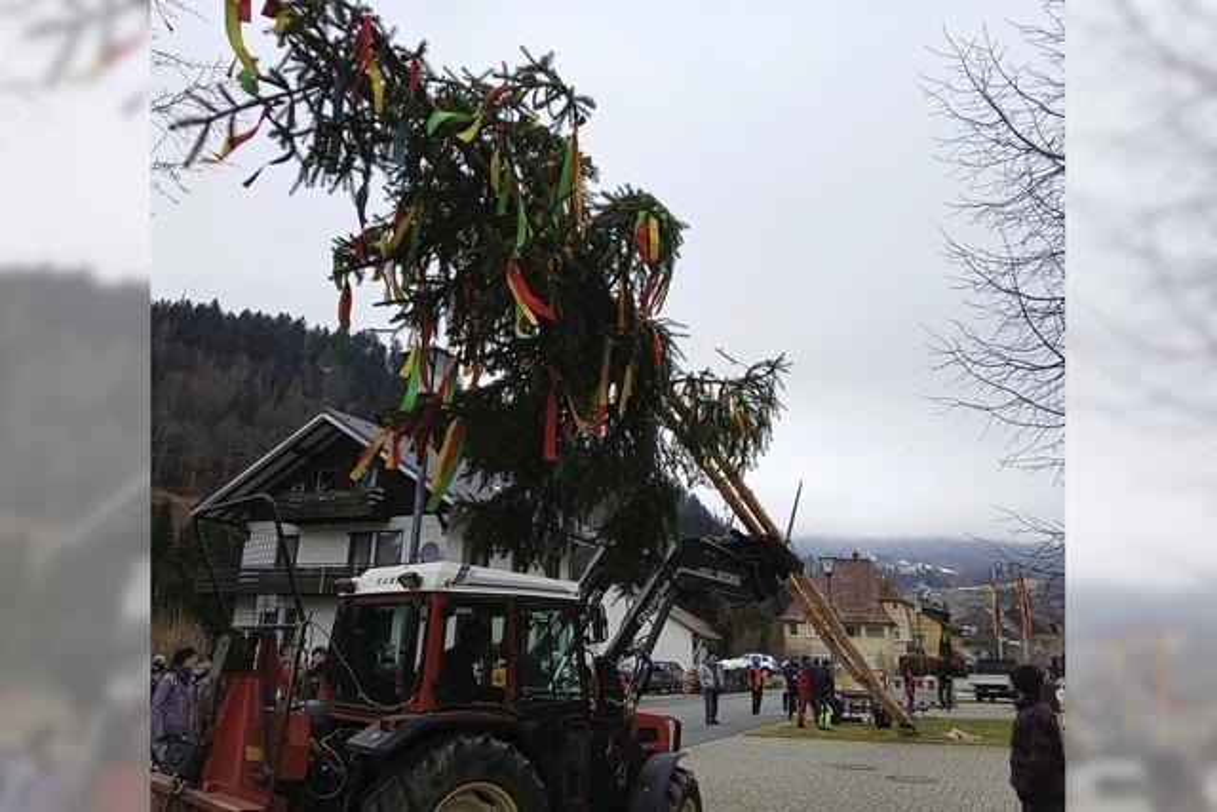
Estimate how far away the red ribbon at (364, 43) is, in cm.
450.0
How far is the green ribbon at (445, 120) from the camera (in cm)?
485.4
